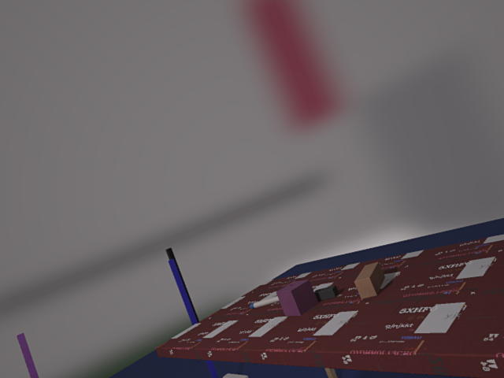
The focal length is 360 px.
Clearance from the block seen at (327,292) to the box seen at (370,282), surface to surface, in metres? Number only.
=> 0.08
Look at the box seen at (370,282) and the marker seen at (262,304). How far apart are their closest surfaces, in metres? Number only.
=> 0.26
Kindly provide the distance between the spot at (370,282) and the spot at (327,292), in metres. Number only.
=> 0.14
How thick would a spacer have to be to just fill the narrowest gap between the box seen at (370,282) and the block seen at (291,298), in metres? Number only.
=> 0.12
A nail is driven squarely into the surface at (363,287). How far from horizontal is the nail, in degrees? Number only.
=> 0
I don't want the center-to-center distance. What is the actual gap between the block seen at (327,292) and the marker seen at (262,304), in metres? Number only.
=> 0.14
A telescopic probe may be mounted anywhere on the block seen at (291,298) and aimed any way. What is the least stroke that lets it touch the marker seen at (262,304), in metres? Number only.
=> 0.11
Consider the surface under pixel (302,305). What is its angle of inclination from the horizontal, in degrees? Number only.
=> 90
